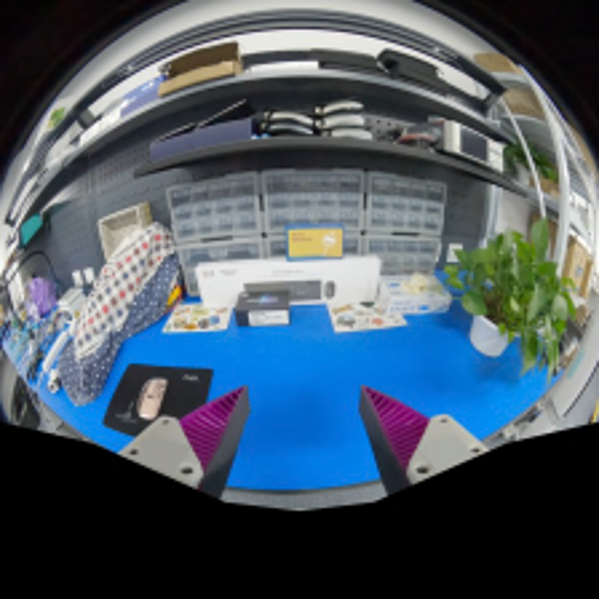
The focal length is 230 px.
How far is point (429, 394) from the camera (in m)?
0.40
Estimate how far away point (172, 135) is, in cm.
43.9
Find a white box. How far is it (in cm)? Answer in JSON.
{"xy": [346, 279], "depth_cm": 66.5}
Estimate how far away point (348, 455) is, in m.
0.31
